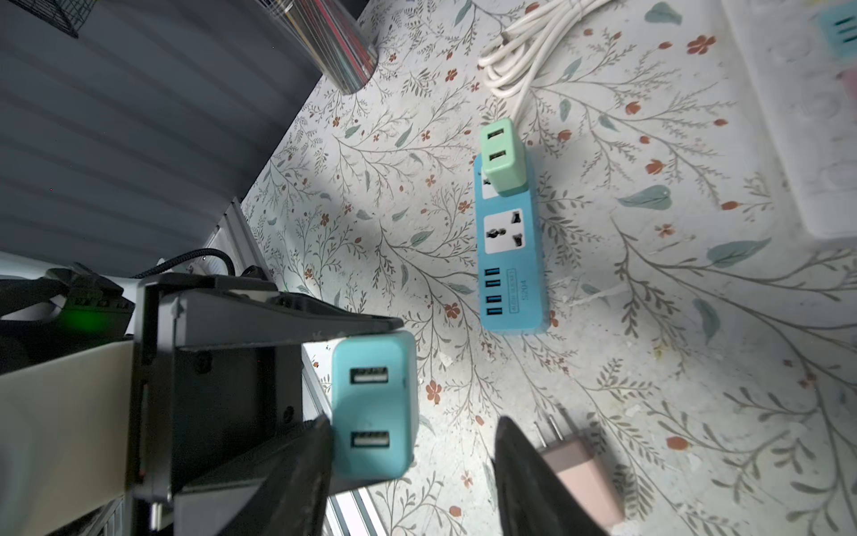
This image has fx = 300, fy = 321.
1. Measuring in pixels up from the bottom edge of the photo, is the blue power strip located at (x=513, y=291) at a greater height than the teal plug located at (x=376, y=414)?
yes
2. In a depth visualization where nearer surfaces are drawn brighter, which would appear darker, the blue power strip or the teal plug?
the blue power strip
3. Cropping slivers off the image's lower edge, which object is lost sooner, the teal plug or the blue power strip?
the teal plug
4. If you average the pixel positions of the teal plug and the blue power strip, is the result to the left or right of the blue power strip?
left
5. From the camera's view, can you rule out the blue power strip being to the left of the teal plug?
yes
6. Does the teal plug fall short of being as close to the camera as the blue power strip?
no
